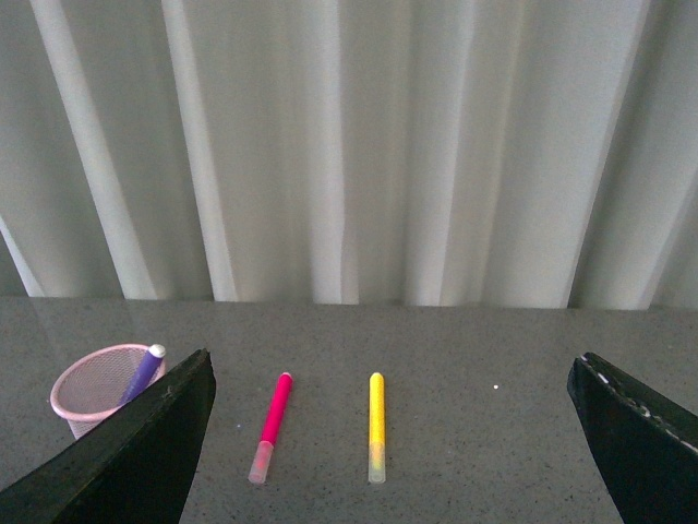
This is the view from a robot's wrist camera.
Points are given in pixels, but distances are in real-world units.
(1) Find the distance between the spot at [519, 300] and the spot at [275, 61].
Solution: 48.5 cm
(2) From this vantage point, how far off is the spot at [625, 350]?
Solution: 55.5 cm
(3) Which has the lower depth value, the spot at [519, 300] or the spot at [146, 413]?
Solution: the spot at [146, 413]
